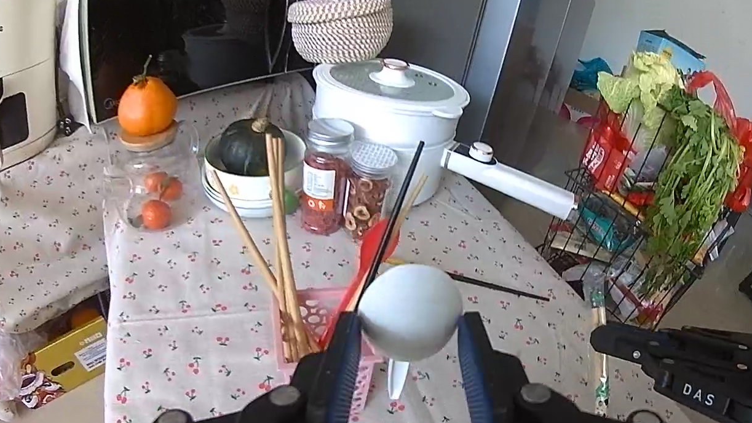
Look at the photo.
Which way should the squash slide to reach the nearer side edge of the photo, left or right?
left
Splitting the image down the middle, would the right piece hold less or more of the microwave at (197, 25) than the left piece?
less
